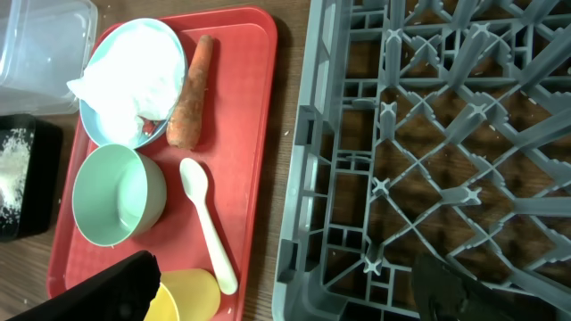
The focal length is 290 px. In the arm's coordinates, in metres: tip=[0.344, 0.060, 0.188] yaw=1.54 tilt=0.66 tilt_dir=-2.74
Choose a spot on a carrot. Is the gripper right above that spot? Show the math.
Carrot: pixel (185, 123)
Where the gripper would land: (345, 229)
Offset right in the image ≈ -0.174 m
Offset up in the image ≈ 0.113 m
Image right, in the arm's axes = (cos(yaw), sin(yaw)) = (cos(1.54), sin(1.54)) = (0.031, 1.000)
Image up, in the arm's axes = (-sin(yaw), cos(yaw)) = (-1.000, 0.031)
Move = offset right * image right + offset up * image up = -0.174 * (0.031, 1.000) + 0.113 * (-1.000, 0.031) = (-0.118, -0.170) m
Goal = tip + move = (0.344, 0.060) + (-0.118, -0.170) = (0.226, -0.110) m
Distance to move = sqrt((-0.118)^2 + (-0.170)^2) = 0.207 m
Lined up (within 0.02 m)? 0.207 >= 0.02, so no
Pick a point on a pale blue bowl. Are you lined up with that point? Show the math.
Pale blue bowl: pixel (90, 116)
Where the gripper would land: (345, 229)
Offset right in the image ≈ -0.354 m
Offset up in the image ≈ 0.146 m
Image right, in the arm's axes = (cos(yaw), sin(yaw)) = (cos(1.54), sin(1.54)) = (0.031, 1.000)
Image up, in the arm's axes = (-sin(yaw), cos(yaw)) = (-1.000, 0.031)
Move = offset right * image right + offset up * image up = -0.354 * (0.031, 1.000) + 0.146 * (-1.000, 0.031) = (-0.157, -0.349) m
Goal = tip + move = (0.344, 0.060) + (-0.157, -0.349) = (0.187, -0.289) m
Distance to move = sqrt((-0.157)^2 + (-0.349)^2) = 0.383 m
Lined up (within 0.02 m)? 0.383 >= 0.02, so no
